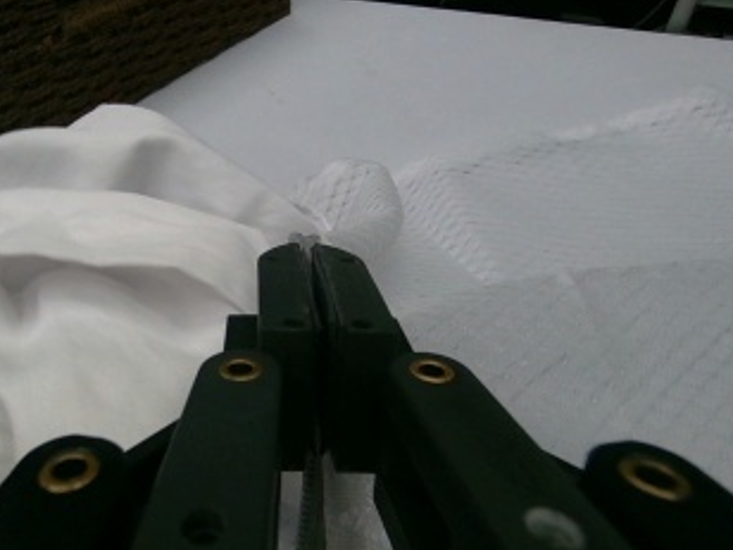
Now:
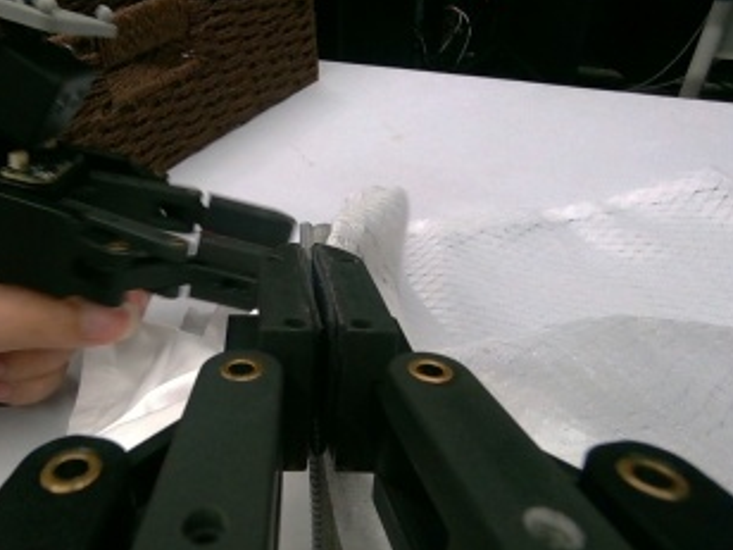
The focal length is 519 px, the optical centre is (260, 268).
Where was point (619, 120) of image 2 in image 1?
[603, 55]
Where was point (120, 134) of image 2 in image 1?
[73, 66]
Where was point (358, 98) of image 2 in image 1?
[332, 33]
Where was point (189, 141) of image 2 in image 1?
[151, 77]
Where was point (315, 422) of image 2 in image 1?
on the gripper
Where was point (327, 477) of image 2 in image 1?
on the gripper
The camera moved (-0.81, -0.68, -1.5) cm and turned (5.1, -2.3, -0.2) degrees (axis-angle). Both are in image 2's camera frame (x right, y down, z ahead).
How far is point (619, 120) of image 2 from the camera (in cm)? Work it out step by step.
Same point in image 1: (603, 55)
Lens distortion: small
Corrected for the turn = (603, 55) rotated by (-5.1, 2.3, 0.2) degrees = (623, 103)
Parallax in y = 103 − 120 = -17 px
Pixels from centre = 103 − 268 = -165 px
Depth = (focal length × move down − pixels from centre × move ahead) / parallax = (519 × (-0.68) − (-165) × (-1.5)) / (-17) = (-352.92 − 247.5) / (-17) = -600.42 / (-17) = 35.3 cm
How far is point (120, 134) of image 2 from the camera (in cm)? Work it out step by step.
Same point in image 1: (73, 66)
Lens distortion: small
Corrected for the turn = (73, 66) rotated by (-5.1, 2.3, 0.2) degrees = (102, 119)
Parallax in x = 102 − 120 = -18 px
Pixels from centre = 102 − 260 = -158 px
Depth = (focal length × move right − pixels from centre × move ahead) / parallax = (519 × (-0.81) − (-158) × (-1.5)) / (-18) = (-420.39 − 237) / (-18) = -657.39 / (-18) = 36.5 cm
